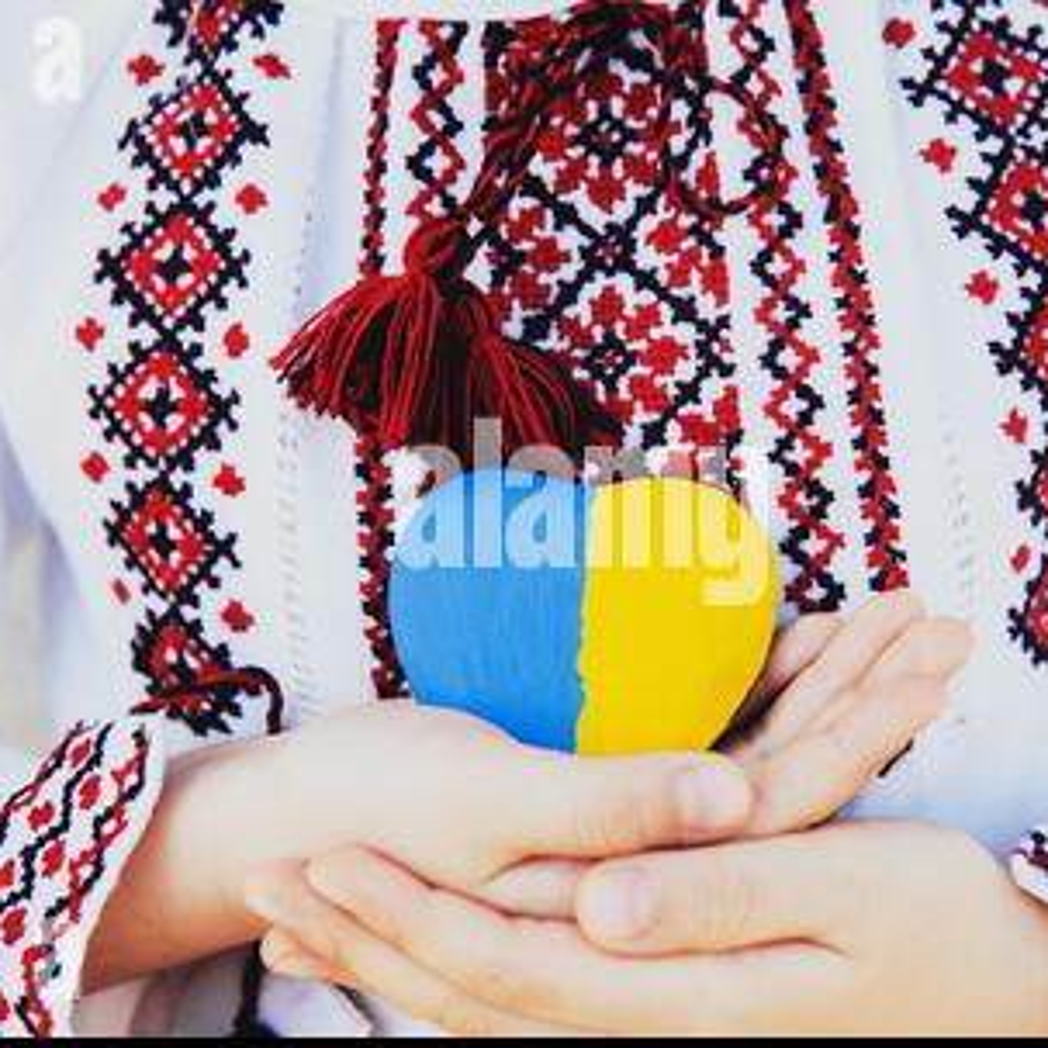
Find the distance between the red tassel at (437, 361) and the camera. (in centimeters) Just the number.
63.9

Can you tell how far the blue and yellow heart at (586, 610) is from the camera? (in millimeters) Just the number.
613

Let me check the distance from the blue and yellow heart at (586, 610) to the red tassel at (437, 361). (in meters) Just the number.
0.065

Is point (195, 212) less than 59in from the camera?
yes

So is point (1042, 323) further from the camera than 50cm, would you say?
yes

